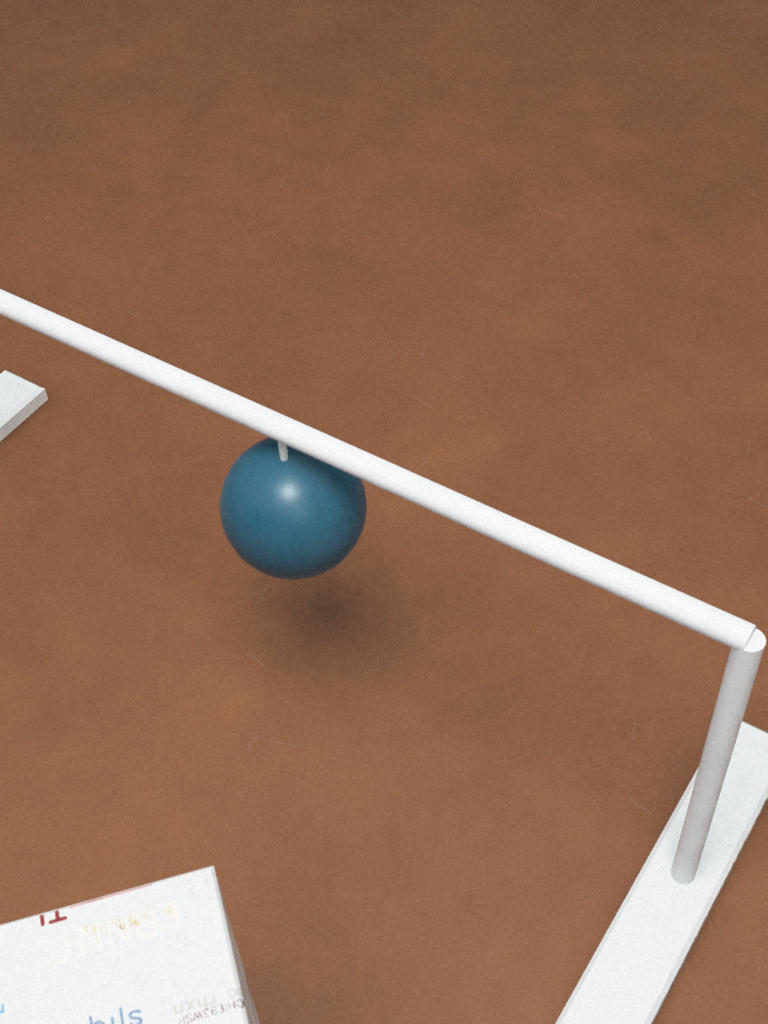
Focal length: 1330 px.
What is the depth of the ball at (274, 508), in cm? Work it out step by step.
Real size: about 5.4 cm
Opposite edges: (223, 485), (354, 545)
Size in pixels = sqrt((354 - 223)^2 + (545 - 485)^2) = 144 px
Distance = focal length * real size / size in pixels = 1330 * 5.4 / 144 = 49.9 cm
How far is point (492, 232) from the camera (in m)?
0.831
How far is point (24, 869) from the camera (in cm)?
55.8
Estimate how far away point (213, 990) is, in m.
0.284
